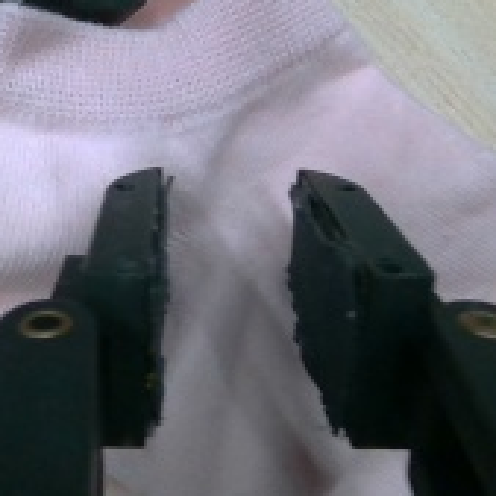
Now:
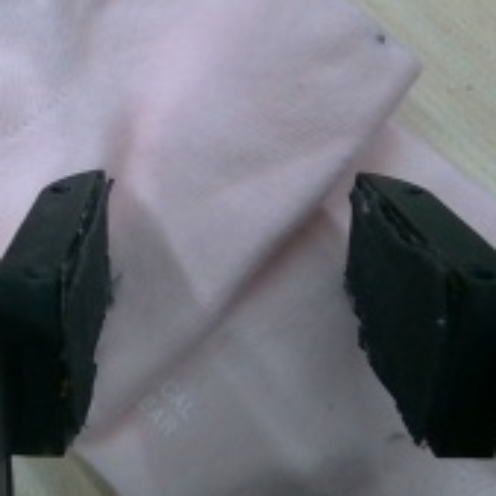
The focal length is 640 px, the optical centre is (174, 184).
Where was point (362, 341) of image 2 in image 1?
on the gripper
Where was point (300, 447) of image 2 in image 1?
out of view
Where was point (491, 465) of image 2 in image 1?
on the gripper
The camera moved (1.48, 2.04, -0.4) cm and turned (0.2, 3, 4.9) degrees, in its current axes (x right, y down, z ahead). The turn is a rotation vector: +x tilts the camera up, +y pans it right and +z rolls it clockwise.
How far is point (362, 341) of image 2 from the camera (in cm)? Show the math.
Match in image 1: it moves with the camera, so can't triangulate
Depth ≈ 9.9 cm
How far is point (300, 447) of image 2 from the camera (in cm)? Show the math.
Match in image 1: out of view, so can't triangulate
Depth ≈ 10.4 cm
